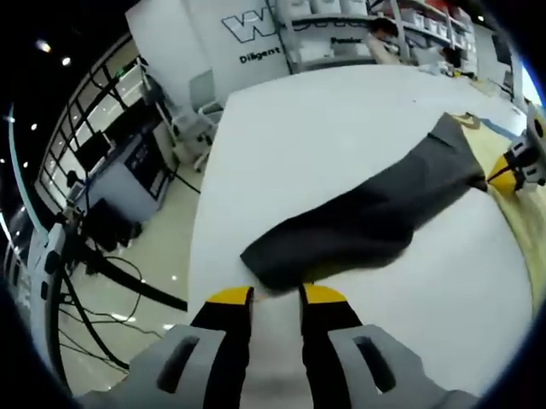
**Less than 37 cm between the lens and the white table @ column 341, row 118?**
Yes

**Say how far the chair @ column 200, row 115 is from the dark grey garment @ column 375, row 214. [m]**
Approximately 1.636 m

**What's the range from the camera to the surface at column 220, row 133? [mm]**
Approximately 378 mm

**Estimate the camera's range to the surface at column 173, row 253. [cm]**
Approximately 121.1 cm

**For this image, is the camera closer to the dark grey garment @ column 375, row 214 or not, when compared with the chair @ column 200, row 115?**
Yes

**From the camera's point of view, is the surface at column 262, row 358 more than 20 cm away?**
No

